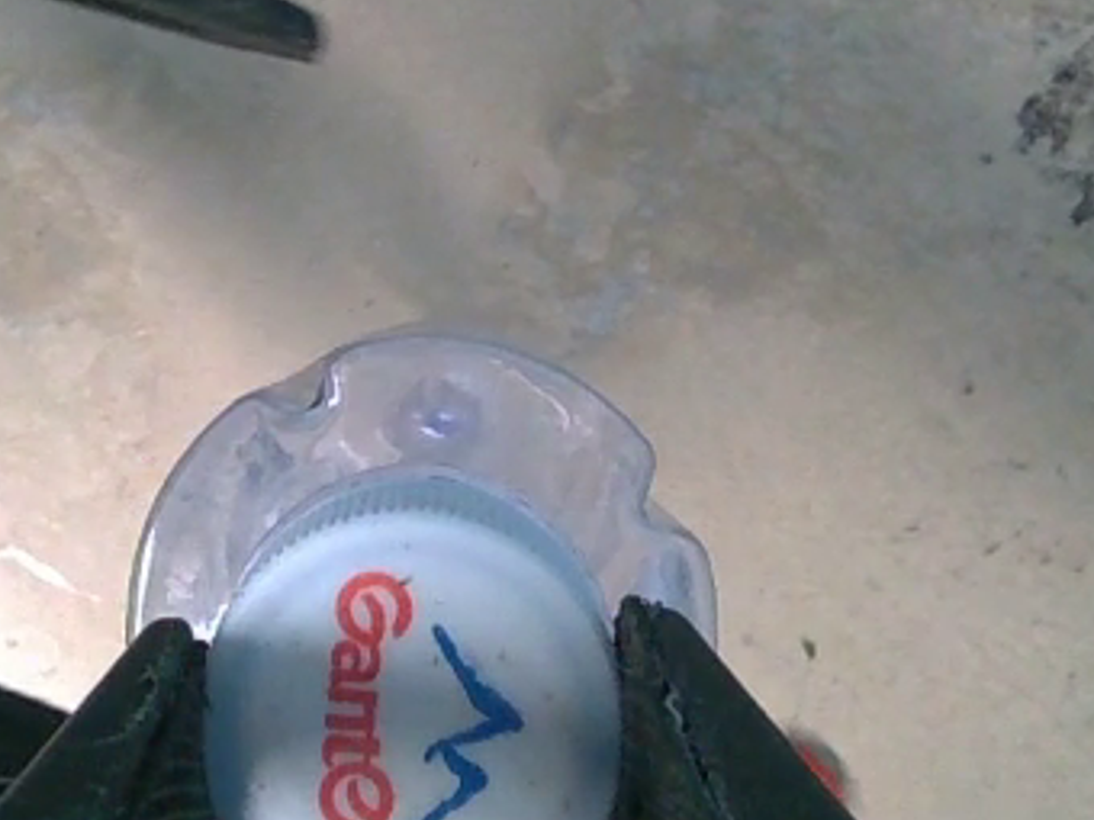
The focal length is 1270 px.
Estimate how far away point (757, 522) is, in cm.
33.6
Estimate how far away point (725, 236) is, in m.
0.35
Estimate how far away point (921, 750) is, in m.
0.32
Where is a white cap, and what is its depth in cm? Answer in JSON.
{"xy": [410, 673], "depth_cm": 8.7}
